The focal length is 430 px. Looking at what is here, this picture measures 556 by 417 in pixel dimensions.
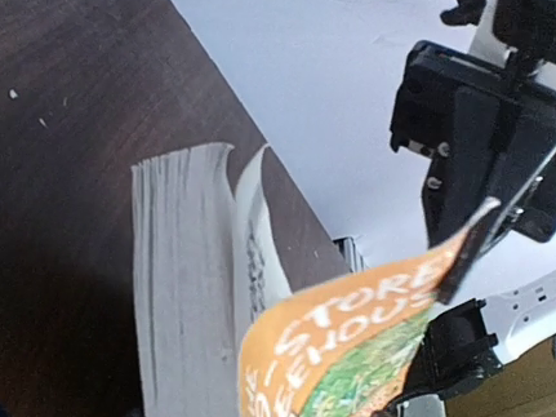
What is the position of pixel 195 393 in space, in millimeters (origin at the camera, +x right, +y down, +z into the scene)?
(-18, 42, 90)

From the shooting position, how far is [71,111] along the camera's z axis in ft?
0.670

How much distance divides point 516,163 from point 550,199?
0.164ft

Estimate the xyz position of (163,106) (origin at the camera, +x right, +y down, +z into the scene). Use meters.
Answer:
(-0.081, -0.072, 0.293)

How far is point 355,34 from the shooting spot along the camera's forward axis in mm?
452

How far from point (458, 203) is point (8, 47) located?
212 mm

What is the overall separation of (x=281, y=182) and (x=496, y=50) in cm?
29.9

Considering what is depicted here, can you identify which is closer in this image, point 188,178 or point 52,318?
point 188,178

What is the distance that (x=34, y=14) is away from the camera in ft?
0.647

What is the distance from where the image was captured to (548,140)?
0.145 meters

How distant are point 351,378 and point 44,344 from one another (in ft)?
0.387

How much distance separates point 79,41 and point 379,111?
1.209 feet

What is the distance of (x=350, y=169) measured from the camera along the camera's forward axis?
55.8 centimetres

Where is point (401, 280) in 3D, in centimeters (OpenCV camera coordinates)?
(3.8, 2.2, 12.8)

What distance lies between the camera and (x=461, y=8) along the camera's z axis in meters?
0.211

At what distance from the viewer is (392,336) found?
15.2 cm

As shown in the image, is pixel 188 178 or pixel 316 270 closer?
pixel 188 178

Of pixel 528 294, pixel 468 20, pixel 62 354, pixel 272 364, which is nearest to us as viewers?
pixel 272 364

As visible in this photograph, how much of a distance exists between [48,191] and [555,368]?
2.945 metres

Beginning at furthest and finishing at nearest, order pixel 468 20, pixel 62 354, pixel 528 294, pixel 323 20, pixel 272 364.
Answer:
pixel 323 20 → pixel 528 294 → pixel 468 20 → pixel 62 354 → pixel 272 364

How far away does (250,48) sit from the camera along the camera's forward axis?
0.464 m

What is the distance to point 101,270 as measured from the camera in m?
0.186

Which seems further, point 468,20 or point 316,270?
point 316,270
